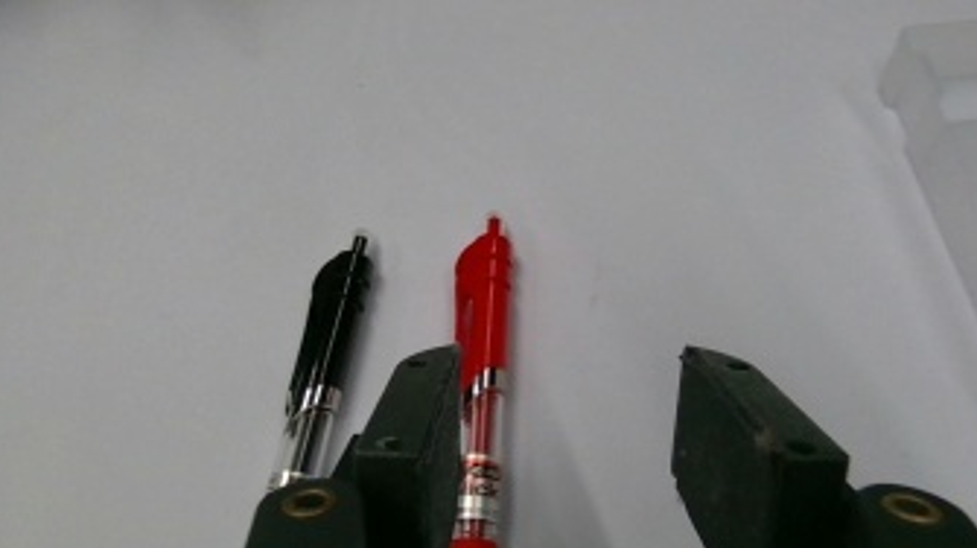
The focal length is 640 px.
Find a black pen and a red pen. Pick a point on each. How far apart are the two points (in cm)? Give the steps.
Black pen: at (342, 281), depth ≈ 18.1 cm
Red pen: at (482, 266), depth ≈ 17.9 cm
Offset across the image ≈ 4.0 cm
Depth offset = 18.1 - 17.9 = 0.2 cm
Distance = √(offset across the image² + depth offset²) = √(4.0² + 0.2²) = 4.0 cm
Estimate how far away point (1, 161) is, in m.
0.236
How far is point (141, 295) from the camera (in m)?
0.198
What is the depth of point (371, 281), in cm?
19.1
